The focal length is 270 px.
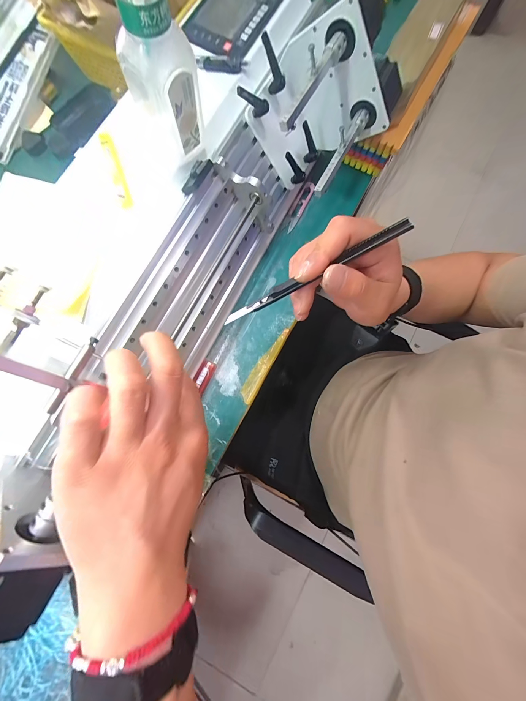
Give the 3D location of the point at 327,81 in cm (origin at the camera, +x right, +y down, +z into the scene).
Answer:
(8.3, -34.5, 34.7)

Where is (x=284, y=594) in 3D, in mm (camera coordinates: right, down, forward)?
(78, 903, 998)

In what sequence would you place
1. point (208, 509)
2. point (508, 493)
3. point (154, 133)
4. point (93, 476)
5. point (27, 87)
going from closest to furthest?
point (93, 476) → point (508, 493) → point (154, 133) → point (27, 87) → point (208, 509)

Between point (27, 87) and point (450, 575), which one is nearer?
point (450, 575)

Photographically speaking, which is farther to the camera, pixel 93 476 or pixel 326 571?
pixel 326 571

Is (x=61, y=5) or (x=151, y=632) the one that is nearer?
(x=151, y=632)

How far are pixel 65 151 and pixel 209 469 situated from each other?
611 mm

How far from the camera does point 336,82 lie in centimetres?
34.5

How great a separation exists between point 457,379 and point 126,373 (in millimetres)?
261

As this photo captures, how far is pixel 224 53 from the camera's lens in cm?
34.2

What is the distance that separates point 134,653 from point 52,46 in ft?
2.74

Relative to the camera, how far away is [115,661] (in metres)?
0.15

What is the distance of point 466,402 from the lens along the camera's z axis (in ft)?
0.71

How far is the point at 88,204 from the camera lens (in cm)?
31.0

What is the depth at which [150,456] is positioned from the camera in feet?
0.52

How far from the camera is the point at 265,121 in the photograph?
1.164 feet

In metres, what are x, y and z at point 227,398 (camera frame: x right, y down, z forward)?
(-0.053, 0.073, 0.410)

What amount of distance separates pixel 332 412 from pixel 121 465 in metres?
0.35

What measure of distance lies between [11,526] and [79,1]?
0.64 meters

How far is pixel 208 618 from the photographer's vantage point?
37.25 inches

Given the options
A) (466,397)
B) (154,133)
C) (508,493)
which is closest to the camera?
(508,493)

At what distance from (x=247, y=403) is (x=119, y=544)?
0.26 m

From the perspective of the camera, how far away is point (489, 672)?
0.15 m
